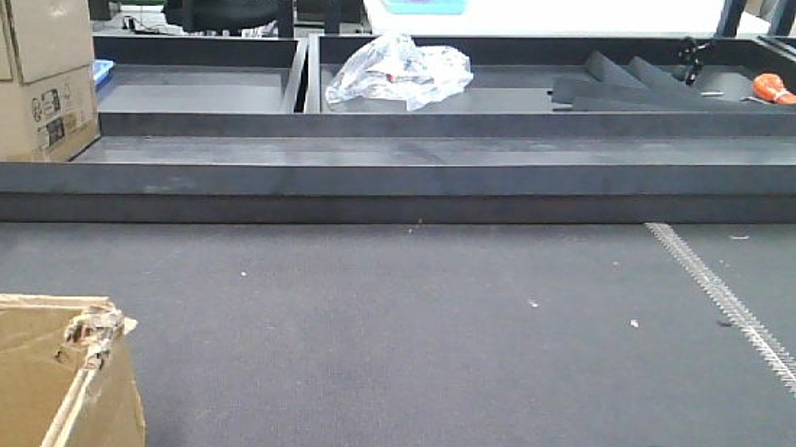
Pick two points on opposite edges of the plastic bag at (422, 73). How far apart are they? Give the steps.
Physical size ~ 27.7 cm
Edges: (343, 67), (471, 78)
Size in pixels = sqrt((471 - 343)**2 + (78 - 67)**2) = 128 px
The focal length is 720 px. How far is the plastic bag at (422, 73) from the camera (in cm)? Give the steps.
Distance from the camera = focal length * physical size / size in pixels = 720 * 27.7 / 128 = 155.8 cm
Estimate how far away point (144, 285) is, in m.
0.755
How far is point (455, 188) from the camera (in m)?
0.849
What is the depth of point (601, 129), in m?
1.117
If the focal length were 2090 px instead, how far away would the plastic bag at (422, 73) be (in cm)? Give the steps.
Distance from the camera = focal length * physical size / size in pixels = 2090 * 27.7 / 128 = 452.3 cm
